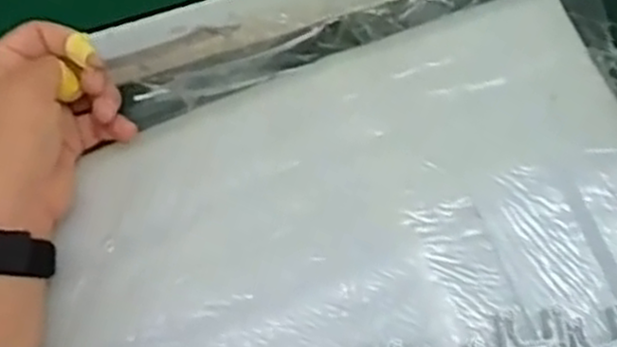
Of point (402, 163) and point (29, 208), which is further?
point (402, 163)

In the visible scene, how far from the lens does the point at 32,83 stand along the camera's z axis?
43.6 centimetres

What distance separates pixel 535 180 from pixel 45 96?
289 mm

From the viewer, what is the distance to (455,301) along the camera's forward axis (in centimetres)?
44.2

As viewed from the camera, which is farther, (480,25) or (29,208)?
(480,25)

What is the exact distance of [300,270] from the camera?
0.457m

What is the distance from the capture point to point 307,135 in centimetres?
48.7

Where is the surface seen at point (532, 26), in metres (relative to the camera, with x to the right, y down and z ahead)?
(0.147, -0.096, 0.497)

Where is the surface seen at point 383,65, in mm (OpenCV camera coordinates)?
(49, -68, 495)

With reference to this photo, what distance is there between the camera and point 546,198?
46.3cm

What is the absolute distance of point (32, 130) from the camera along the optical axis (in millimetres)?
421

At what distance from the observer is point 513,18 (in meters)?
0.500

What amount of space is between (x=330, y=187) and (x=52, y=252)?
16.7 cm

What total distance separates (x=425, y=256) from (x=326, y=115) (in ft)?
0.362

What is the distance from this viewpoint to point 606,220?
456 mm

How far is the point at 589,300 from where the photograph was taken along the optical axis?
0.436 m

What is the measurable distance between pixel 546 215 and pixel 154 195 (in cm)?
24.2

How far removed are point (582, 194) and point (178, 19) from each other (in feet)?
0.935

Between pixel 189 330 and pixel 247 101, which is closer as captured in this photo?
pixel 189 330

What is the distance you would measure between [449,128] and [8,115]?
0.251 m

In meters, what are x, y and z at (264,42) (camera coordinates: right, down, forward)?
(-0.027, -0.083, 0.507)
